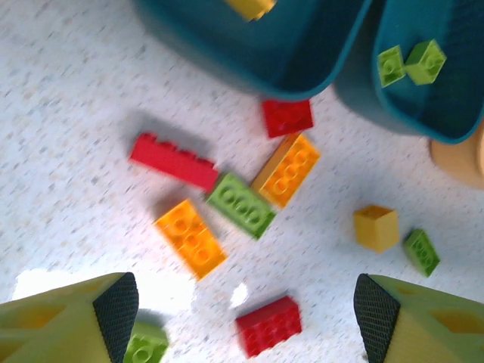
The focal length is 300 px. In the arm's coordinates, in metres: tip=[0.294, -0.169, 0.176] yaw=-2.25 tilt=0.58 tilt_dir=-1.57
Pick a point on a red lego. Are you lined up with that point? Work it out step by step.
Red lego: pixel (269, 325)
Where the gripper would land: (156, 201)
Offset right in the picture: about 0.098 m
Offset up in the picture: about -0.126 m
Picture right, in the arm's axes = (cos(yaw), sin(yaw)) = (cos(-2.25), sin(-2.25)) = (-0.628, -0.778)
Picture up, in the arm's axes = (-sin(yaw), cos(yaw)) = (0.778, -0.628)
Move = offset right * picture right + offset up * picture up = 0.098 * (-0.628, -0.778) + (-0.126) * (0.778, -0.628) = (-0.160, 0.003) m
New position = tip + move = (0.294, -0.169) + (-0.160, 0.003) = (0.134, -0.166) m
Length of the move = sqrt((-0.160)^2 + 0.003^2) = 0.160 m
Lined up (within 0.02 m)? 0.160 >= 0.02, so no
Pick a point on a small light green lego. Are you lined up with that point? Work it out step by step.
Small light green lego: pixel (236, 200)
Where the gripper would land: (156, 201)
Offset right in the picture: about 0.067 m
Offset up in the picture: about -0.004 m
Picture right, in the arm's axes = (cos(yaw), sin(yaw)) = (cos(-2.25), sin(-2.25)) = (-0.628, -0.778)
Picture up, in the arm's axes = (-sin(yaw), cos(yaw)) = (0.778, -0.628)
Move = offset right * picture right + offset up * picture up = 0.067 * (-0.628, -0.778) + (-0.004) * (0.778, -0.628) = (-0.045, -0.050) m
New position = tip + move = (0.294, -0.169) + (-0.045, -0.050) = (0.249, -0.219) m
Length of the move = sqrt((-0.045)^2 + (-0.050)^2) = 0.067 m
Lined up (within 0.02 m)? 0.067 >= 0.02, so no
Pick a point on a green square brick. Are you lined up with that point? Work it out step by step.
Green square brick: pixel (419, 249)
Where the gripper would land: (156, 201)
Offset right in the picture: about 0.319 m
Offset up in the picture: about -0.085 m
Picture right, in the arm's axes = (cos(yaw), sin(yaw)) = (cos(-2.25), sin(-2.25)) = (-0.628, -0.778)
Picture up, in the arm's axes = (-sin(yaw), cos(yaw)) = (0.778, -0.628)
Move = offset right * picture right + offset up * picture up = 0.319 * (-0.628, -0.778) + (-0.085) * (0.778, -0.628) = (-0.266, -0.195) m
New position = tip + move = (0.294, -0.169) + (-0.266, -0.195) = (0.028, -0.364) m
Length of the move = sqrt((-0.266)^2 + (-0.195)^2) = 0.330 m
Lined up (within 0.02 m)? 0.330 >= 0.02, so no
